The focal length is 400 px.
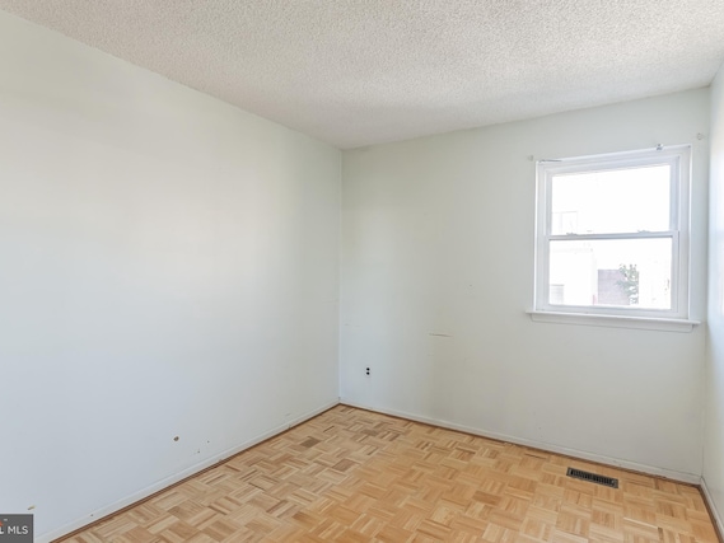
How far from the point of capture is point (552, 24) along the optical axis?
6.31 feet

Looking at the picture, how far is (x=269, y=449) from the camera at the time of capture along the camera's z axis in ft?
9.98

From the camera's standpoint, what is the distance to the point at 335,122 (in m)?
3.29

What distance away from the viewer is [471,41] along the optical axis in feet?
6.78

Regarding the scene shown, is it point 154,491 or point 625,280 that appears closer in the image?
point 154,491

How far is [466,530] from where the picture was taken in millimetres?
2119

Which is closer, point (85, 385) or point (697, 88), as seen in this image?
point (85, 385)

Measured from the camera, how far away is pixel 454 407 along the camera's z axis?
346 centimetres

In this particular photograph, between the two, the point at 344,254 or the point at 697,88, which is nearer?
the point at 697,88

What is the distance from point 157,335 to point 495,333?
2.48 metres

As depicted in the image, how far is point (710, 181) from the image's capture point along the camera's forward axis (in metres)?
2.49

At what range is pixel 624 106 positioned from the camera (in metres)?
2.82

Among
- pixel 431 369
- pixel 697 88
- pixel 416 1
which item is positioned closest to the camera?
pixel 416 1

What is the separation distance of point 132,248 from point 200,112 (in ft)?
3.40

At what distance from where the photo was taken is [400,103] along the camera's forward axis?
289 cm

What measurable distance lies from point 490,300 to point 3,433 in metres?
3.12

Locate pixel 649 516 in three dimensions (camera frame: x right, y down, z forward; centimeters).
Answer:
(159, 136, 227)

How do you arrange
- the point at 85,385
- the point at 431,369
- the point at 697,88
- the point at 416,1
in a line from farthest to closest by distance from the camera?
1. the point at 431,369
2. the point at 697,88
3. the point at 85,385
4. the point at 416,1

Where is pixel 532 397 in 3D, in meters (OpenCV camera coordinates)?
(1.31, 0.97, 3.13)

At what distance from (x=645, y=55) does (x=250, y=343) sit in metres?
3.08

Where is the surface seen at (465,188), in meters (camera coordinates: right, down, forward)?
(0.86, -0.70, 3.40)

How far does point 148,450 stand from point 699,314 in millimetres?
3518

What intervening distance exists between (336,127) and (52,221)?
2187 millimetres
